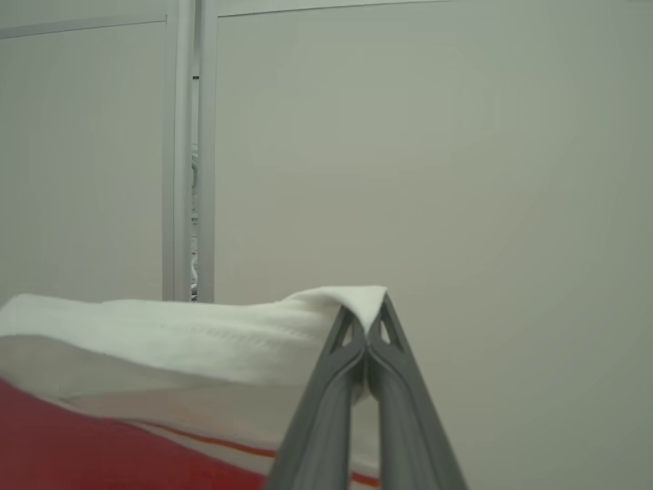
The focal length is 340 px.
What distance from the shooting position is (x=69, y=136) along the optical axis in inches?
23.17

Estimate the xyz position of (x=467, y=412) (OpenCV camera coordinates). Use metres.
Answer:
(0.199, 0.237, 0.457)

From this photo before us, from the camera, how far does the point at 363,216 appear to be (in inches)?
19.50

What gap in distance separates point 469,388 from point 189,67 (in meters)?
0.643

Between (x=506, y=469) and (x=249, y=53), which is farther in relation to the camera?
(x=249, y=53)

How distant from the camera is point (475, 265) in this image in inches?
18.15

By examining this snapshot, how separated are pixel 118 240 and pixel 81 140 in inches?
7.11

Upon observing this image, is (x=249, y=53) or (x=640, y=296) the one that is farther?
(x=249, y=53)

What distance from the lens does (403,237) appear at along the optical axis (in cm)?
48.3

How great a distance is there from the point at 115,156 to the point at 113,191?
57 millimetres

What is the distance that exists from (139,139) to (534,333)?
66.9 centimetres

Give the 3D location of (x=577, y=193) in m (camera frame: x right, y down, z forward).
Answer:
(0.336, -0.069, 0.416)

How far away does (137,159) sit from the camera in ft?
1.857

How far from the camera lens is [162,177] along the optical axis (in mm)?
558

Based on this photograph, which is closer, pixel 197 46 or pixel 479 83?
pixel 479 83

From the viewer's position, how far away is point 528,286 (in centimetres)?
44.6

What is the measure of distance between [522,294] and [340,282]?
25.9 centimetres

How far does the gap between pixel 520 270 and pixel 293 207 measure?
1.116ft

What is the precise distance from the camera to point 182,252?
1.811 feet

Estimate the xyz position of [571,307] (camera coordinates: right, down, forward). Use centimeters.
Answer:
(33.9, 8.8, 43.3)

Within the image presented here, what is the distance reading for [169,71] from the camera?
1.813 feet
